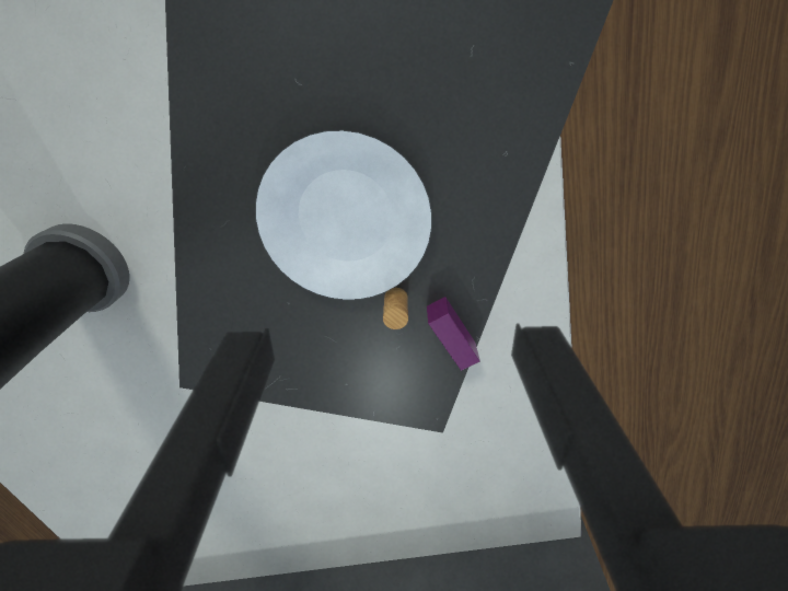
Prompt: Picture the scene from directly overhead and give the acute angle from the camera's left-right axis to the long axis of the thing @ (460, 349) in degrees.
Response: 58 degrees

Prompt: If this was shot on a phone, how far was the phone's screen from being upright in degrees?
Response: 61 degrees

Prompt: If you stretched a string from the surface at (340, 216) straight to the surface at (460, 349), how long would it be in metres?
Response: 0.179 m

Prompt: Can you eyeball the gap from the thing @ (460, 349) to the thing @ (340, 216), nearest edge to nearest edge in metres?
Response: 0.047 m

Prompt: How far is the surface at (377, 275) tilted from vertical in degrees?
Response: 64 degrees

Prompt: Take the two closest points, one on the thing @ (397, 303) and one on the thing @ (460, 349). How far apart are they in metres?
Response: 0.022 m

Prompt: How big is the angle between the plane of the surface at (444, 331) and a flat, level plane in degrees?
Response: 0 degrees

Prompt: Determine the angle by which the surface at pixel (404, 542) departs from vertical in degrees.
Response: 90 degrees

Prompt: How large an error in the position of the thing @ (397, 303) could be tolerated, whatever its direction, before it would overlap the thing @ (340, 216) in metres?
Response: 0.009 m

